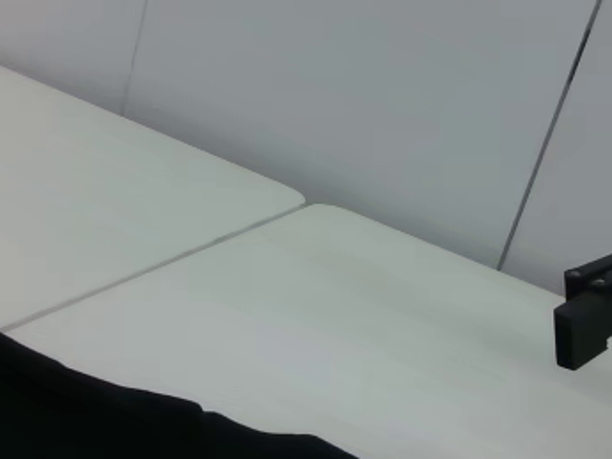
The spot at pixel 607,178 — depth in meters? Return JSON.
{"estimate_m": 0.860}
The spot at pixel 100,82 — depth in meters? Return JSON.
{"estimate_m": 1.007}
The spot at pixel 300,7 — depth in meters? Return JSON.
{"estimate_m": 0.919}
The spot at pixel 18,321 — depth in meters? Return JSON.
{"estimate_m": 0.573}
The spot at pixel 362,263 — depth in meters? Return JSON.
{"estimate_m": 0.810}
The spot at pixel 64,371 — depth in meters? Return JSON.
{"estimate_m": 0.521}
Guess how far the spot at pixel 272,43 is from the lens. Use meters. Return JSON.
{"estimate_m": 0.936}
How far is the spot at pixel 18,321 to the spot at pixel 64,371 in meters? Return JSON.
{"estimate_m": 0.067}
